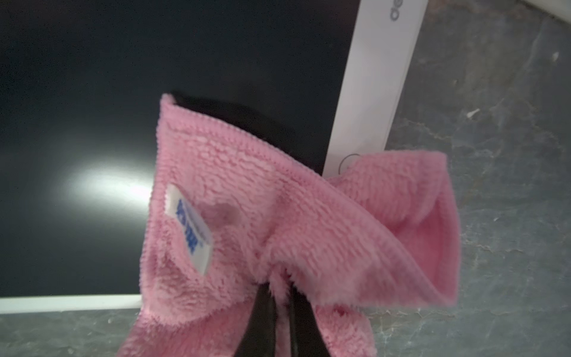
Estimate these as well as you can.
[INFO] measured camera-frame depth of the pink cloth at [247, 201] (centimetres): 8
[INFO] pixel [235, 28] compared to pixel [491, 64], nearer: pixel [235, 28]
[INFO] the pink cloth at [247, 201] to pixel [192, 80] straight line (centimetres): 5
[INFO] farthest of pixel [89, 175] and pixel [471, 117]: pixel [471, 117]
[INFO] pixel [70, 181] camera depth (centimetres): 7
